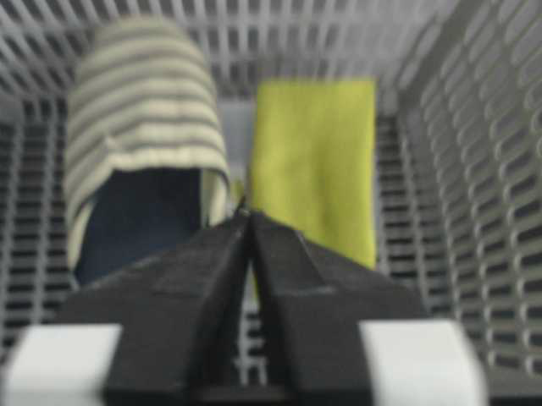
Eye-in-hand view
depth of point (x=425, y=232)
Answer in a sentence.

From the lens, point (x=425, y=232) is about 46.0 centimetres away.

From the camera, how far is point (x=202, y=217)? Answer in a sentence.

From the viewpoint of this photo, point (x=202, y=217) is 36.0 centimetres away.

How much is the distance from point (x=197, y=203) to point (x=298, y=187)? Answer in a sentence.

The real-world distance between point (x=197, y=203) and point (x=298, y=187) is approximately 6.8 centimetres.

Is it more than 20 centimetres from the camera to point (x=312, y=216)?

Yep

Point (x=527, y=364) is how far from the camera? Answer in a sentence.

The range from the camera to point (x=527, y=364) is 33.2 centimetres.

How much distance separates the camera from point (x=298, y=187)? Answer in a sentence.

The estimated depth of point (x=298, y=187) from the camera is 36.1 centimetres.

